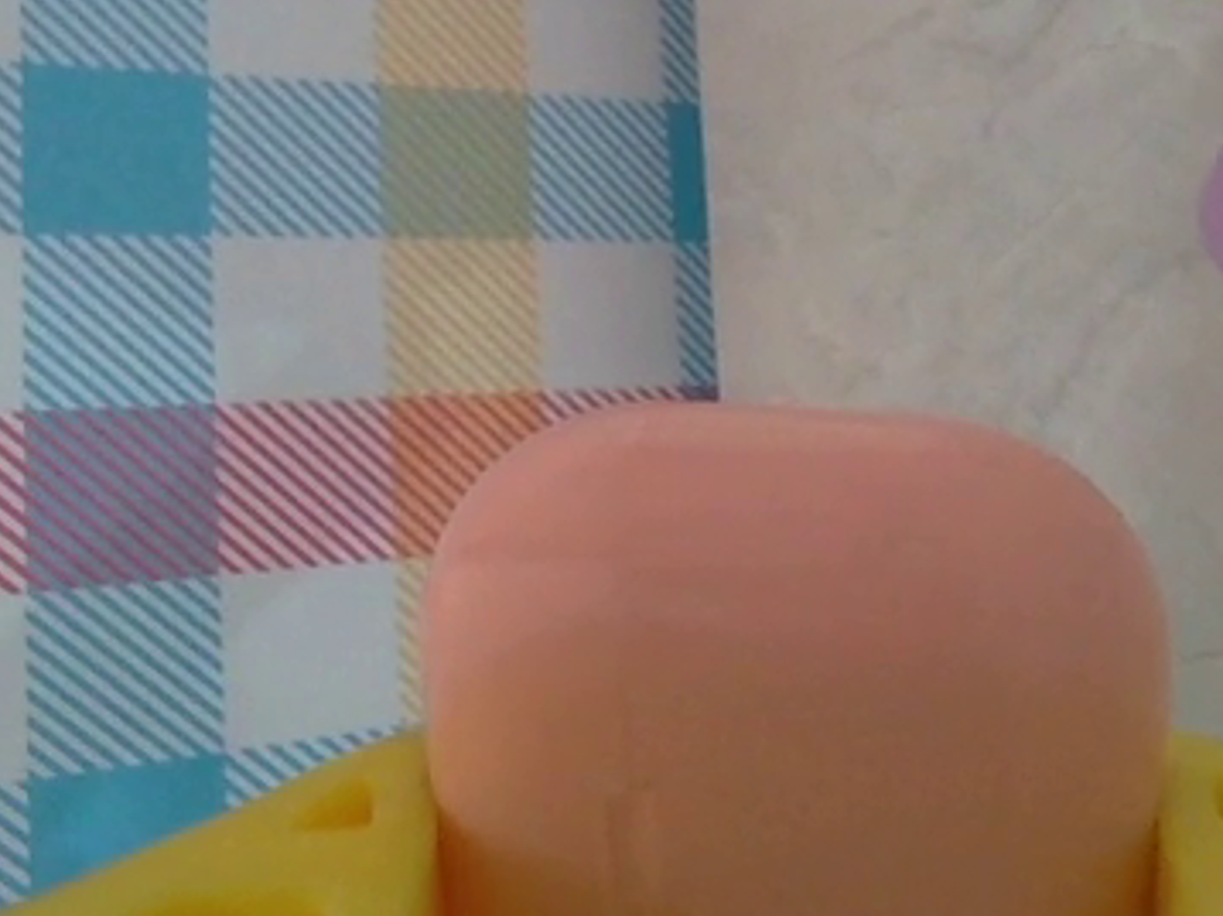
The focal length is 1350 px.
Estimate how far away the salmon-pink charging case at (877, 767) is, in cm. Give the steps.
Actual size ≈ 4.2 cm
Edge pixels: (432, 767), (1159, 767)
Size in pixels = 1159 - 432 = 727 px
Distance = focal length · actual size / size in pixels = 1350 · 4.2 / 727 = 7.8 cm
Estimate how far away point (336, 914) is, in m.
0.069
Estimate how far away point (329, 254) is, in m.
0.723
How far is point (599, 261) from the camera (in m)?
0.794
